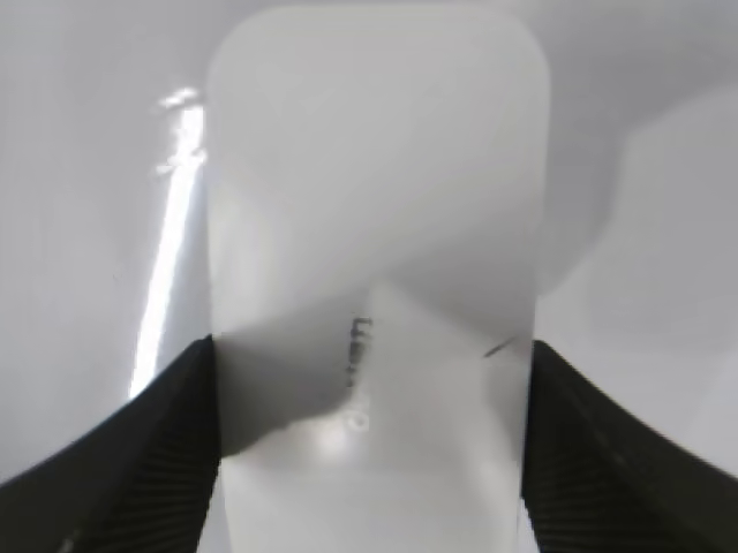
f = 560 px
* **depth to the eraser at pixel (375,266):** 9.9 cm.
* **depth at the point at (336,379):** 10.3 cm.
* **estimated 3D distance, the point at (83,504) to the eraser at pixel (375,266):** 5.4 cm.
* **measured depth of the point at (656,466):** 7.3 cm.
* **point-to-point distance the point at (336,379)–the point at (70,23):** 18.6 cm.
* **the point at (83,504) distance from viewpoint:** 6.5 cm.
